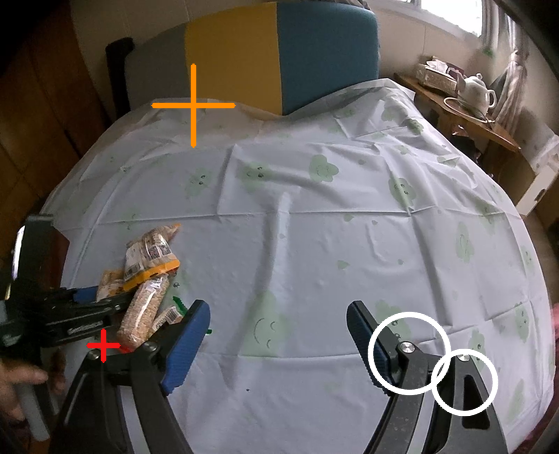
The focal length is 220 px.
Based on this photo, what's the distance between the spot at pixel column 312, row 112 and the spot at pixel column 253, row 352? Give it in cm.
78.0 centimetres.

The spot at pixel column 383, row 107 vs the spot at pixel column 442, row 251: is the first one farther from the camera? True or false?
True.

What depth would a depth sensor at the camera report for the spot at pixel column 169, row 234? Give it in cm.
25.3 centimetres.

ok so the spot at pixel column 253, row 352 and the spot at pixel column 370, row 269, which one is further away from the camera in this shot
The spot at pixel column 370, row 269.

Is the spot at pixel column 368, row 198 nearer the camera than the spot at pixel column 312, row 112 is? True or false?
True.

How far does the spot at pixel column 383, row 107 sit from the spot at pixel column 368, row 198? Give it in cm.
49.4 centimetres.

